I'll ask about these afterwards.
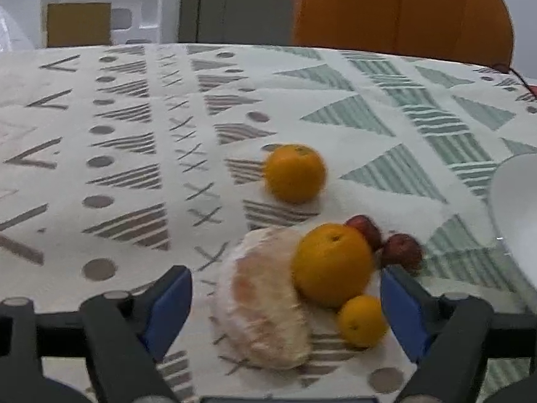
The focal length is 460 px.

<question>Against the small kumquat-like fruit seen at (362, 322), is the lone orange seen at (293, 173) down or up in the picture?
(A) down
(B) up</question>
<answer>B</answer>
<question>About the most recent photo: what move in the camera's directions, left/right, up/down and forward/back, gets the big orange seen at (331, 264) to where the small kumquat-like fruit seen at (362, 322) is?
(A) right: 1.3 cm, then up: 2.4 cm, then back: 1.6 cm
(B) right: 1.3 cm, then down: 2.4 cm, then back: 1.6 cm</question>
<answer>B</answer>
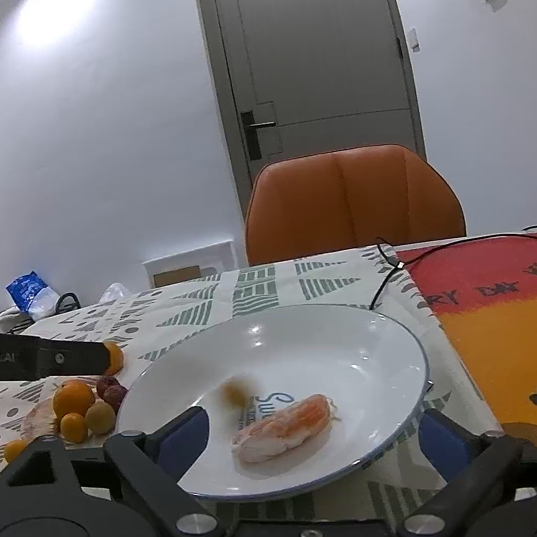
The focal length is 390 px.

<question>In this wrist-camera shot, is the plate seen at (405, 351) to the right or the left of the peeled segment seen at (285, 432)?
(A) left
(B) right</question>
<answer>B</answer>
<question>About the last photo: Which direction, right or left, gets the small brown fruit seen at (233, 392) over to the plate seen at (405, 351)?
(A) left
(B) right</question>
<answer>B</answer>
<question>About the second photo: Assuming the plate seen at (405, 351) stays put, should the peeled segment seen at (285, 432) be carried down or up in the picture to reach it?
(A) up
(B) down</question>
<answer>A</answer>
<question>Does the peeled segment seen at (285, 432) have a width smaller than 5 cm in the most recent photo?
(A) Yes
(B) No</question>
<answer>A</answer>
